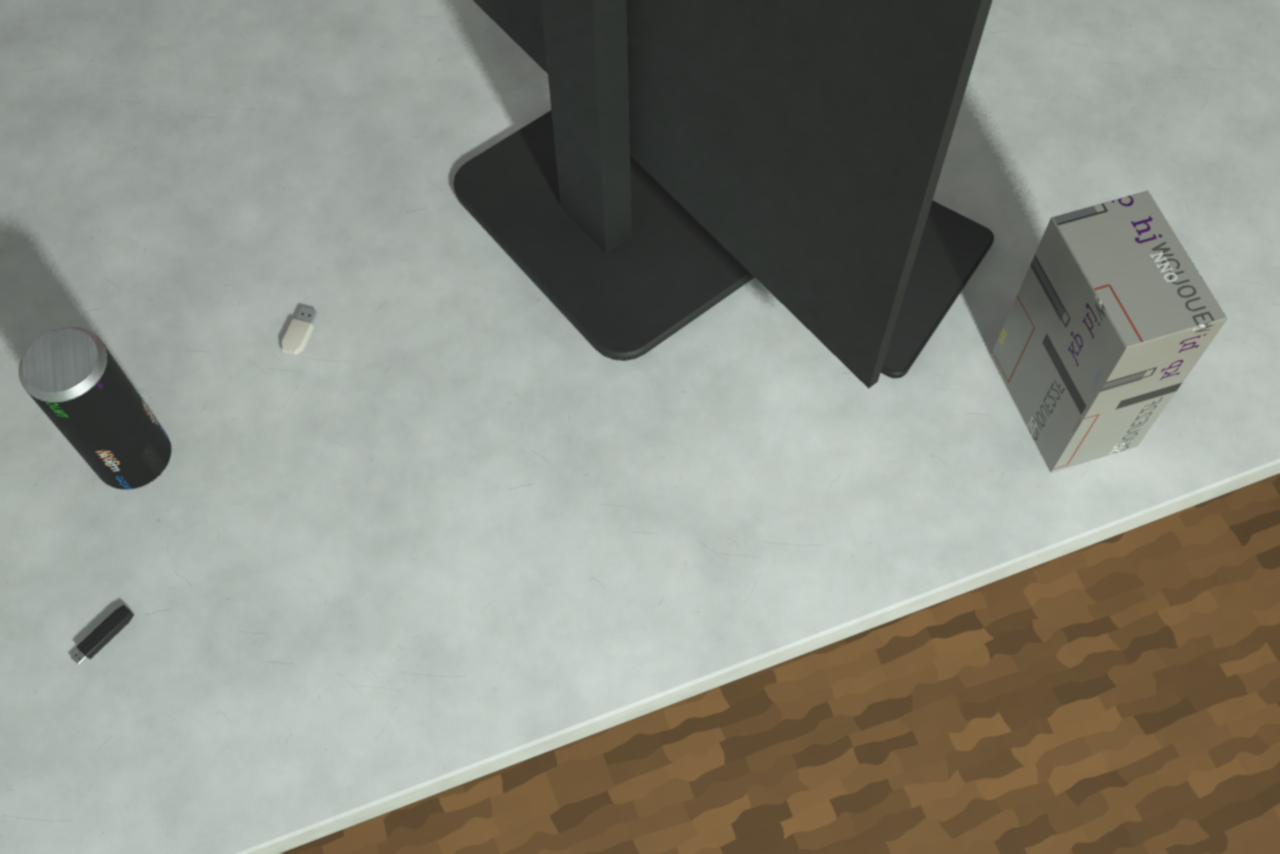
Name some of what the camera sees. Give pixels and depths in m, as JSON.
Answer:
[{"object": "plug", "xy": [102, 634], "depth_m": 0.866}, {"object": "USB stick", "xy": [299, 331], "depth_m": 0.973}]

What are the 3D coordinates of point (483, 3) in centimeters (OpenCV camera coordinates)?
(-11.4, -31.0, 98.1)

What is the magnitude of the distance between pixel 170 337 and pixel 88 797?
0.331 meters

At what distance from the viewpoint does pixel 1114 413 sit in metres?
0.861

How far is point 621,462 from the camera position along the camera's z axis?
36.60 inches

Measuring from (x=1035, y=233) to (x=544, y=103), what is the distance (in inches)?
15.69

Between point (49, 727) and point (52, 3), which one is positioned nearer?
point (49, 727)

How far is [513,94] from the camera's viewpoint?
1085 mm

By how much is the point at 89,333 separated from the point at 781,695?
111.5 cm

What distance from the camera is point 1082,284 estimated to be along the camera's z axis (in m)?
0.805

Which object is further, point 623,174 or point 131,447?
point 623,174

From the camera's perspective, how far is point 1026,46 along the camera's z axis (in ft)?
3.622

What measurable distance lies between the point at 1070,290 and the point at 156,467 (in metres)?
0.610

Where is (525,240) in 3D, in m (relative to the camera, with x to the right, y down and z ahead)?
(-0.086, -0.140, 1.005)

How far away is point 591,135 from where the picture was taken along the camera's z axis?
2.924ft

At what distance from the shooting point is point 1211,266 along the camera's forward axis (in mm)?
1001

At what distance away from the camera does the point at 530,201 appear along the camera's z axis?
3.353 ft

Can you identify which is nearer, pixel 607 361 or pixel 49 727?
pixel 49 727
